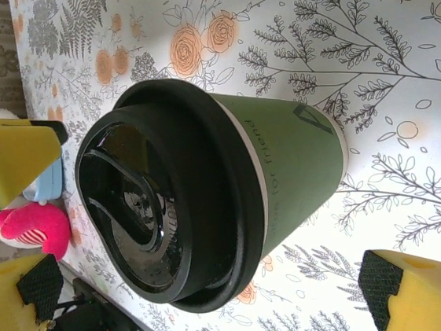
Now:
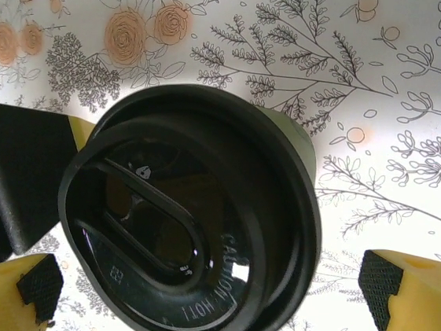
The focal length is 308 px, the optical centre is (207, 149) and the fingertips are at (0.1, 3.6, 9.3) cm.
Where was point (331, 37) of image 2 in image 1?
[372, 23]
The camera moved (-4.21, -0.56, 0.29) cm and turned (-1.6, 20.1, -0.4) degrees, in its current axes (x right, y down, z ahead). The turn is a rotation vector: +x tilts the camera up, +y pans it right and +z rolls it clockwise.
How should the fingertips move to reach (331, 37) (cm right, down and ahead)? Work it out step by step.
Same point in image 1: (372, 23)
Lens distortion: small
Corrected for the turn = (372, 23) rotated by (1.6, -20.1, 0.4) degrees = (253, 28)
Disparity in x = 253 − 331 = -78 px
Pixels from centre = 253 − 207 = 46 px
Depth = (focal length × move right − pixels from centre × move ahead) ÷ disparity = (308 × (-4.21) − 46 × 0.29) ÷ (-78) = (-1296.68 − 13.34) ÷ (-78) = -1310.02 ÷ (-78) = 16.8 cm
Right of the camera = (x − centre x) × depth ÷ focal length = (331 − 207) × 16.8 ÷ 308 = 6.8 cm
Down from the camera = (y − centre y) × depth ÷ focal length = (37 − 149) × 16.8 ÷ 308 = -6.1 cm
From the fingertips = (right, down, depth) − fingertips = (6.8, -6.1, 16.8) − (0.1, 3.6, 9.3) = (6.7, -9.7, 7.5) cm
Between the fingers? no
